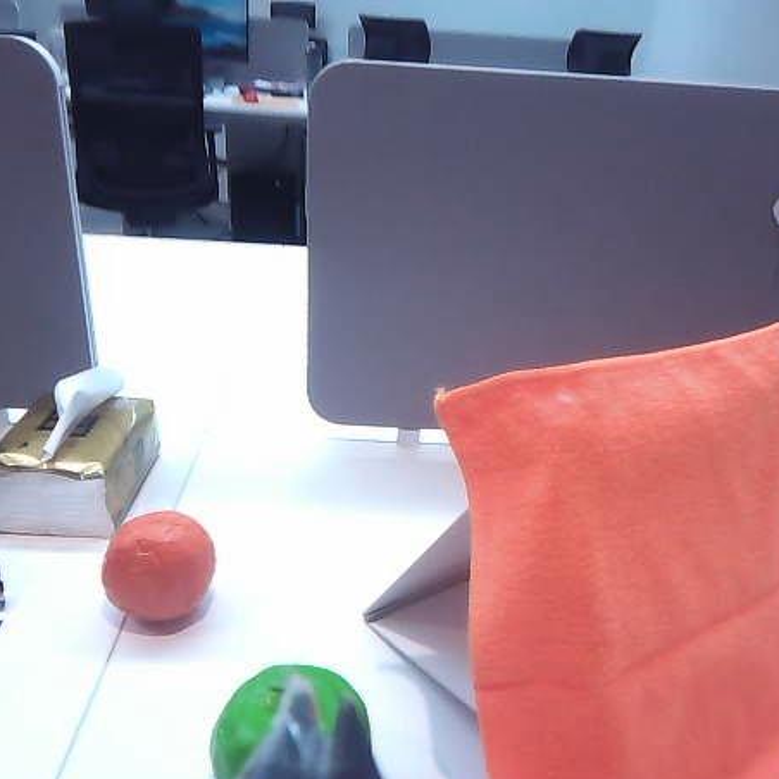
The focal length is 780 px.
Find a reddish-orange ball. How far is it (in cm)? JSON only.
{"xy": [159, 564], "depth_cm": 49.7}
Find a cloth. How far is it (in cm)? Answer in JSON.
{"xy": [671, 679], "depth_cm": 39.4}
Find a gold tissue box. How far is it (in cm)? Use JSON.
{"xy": [78, 492], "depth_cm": 59.4}
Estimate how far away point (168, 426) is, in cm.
78.2
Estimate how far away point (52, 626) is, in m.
0.523
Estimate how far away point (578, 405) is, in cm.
35.2
